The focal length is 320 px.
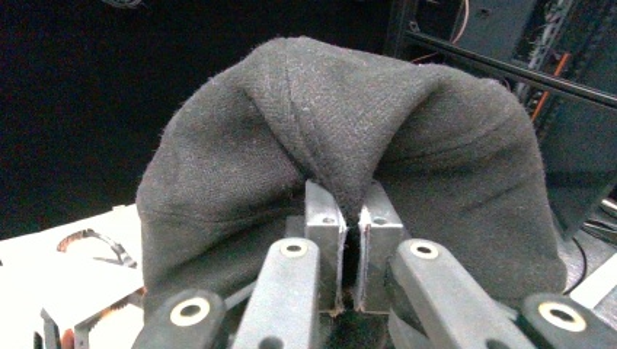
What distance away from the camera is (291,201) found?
102 millimetres

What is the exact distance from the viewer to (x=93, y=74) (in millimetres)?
900

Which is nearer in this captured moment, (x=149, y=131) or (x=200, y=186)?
(x=200, y=186)

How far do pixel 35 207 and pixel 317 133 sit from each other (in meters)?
1.27

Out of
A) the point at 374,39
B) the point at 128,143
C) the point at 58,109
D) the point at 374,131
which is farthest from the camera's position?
the point at 374,39

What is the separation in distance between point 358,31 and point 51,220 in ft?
4.37

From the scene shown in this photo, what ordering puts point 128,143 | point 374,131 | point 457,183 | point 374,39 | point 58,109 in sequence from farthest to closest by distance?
point 374,39 > point 128,143 > point 58,109 > point 457,183 > point 374,131

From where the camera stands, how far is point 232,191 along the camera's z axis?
0.10 metres

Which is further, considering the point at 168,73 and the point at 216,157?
the point at 168,73

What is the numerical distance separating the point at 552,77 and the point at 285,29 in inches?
34.58

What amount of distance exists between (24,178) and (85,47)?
0.44 meters

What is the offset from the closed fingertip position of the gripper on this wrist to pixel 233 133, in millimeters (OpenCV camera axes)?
(-31, -19, -17)

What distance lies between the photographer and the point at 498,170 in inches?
3.98

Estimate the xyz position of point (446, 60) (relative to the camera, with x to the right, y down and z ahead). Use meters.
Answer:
(0.587, -0.485, 1.338)

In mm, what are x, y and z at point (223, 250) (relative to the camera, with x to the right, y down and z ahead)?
(-29, 26, 108)

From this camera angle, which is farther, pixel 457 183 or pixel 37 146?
pixel 37 146

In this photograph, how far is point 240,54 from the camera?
3.614 feet

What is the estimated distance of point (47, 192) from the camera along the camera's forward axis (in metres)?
0.99

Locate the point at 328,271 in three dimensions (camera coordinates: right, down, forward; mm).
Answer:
(5, 25, 81)

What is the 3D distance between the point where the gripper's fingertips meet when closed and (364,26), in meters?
1.38

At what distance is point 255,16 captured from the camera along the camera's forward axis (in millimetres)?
1053

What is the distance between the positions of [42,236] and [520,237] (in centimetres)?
133.3

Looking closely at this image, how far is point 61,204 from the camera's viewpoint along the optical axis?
1.03m

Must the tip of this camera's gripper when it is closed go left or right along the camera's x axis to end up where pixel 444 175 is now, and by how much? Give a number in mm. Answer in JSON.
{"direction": "right", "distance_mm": 36}

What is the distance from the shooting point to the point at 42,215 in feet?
3.36

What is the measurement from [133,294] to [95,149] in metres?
0.90

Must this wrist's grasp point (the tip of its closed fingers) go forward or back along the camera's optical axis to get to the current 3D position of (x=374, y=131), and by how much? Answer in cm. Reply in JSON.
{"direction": "back", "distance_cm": 3.1}
